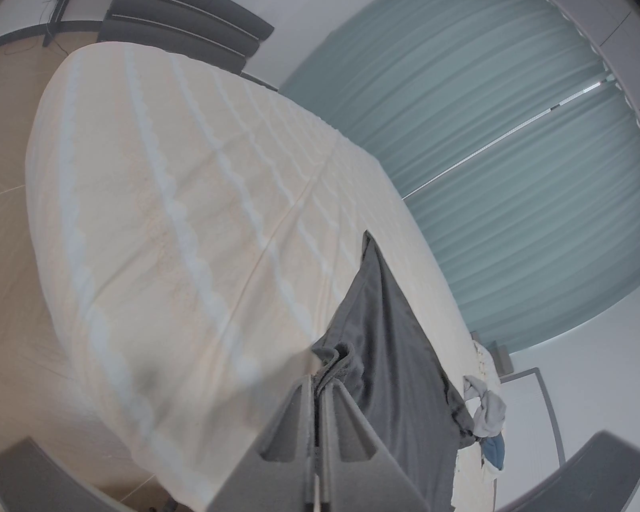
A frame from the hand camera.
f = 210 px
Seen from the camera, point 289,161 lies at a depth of 12.5 in.
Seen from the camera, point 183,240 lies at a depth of 5.3 in.
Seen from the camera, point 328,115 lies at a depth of 64.6 in.
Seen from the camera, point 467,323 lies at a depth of 59.3 in.
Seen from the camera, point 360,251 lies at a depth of 13.6 in.
